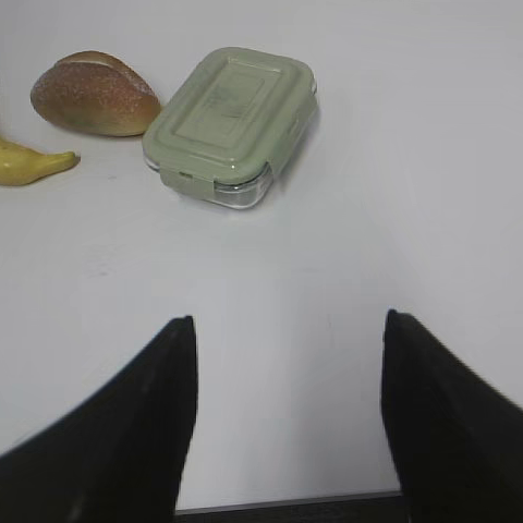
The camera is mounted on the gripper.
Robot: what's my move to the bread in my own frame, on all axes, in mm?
157 millimeters left, then 1 millimeter up, then 364 millimeters forward

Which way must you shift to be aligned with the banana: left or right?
left

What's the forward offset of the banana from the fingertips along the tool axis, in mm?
approx. 338 millimeters

